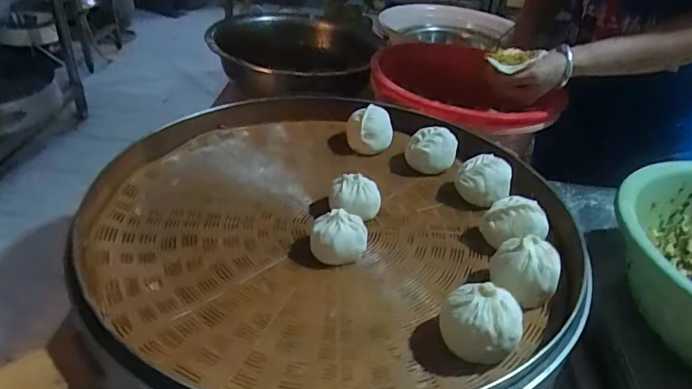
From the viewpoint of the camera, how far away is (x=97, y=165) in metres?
1.973

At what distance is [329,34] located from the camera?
1.136 meters

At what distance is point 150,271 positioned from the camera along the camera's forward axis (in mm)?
467

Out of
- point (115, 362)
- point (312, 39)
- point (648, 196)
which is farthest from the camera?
point (312, 39)

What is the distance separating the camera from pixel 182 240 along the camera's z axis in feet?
1.678

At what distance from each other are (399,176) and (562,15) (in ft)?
1.939

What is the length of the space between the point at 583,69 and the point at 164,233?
0.600m

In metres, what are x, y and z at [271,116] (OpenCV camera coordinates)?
(-0.102, -0.108, 0.703)

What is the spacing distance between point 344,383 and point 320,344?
0.038 meters

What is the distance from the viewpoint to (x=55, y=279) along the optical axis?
5.229 ft

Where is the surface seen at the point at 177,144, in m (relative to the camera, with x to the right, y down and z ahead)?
(-0.211, -0.063, 0.643)

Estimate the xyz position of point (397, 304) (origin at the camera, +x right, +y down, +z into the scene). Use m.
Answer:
(0.047, 0.099, 0.450)

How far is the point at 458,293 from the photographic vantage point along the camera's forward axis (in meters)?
0.411

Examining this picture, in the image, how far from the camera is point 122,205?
1.795ft

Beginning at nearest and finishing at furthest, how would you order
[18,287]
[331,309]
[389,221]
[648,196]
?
1. [331,309]
2. [389,221]
3. [648,196]
4. [18,287]

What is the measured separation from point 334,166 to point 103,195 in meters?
0.269

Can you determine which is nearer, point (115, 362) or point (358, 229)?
point (115, 362)

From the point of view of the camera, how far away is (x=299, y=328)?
425 mm

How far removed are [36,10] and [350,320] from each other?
2.524 m

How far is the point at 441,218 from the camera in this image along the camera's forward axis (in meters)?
0.569

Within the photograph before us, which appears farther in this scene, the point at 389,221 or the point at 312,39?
the point at 312,39

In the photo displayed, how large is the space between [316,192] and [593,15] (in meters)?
0.557

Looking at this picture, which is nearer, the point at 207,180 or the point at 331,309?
the point at 331,309
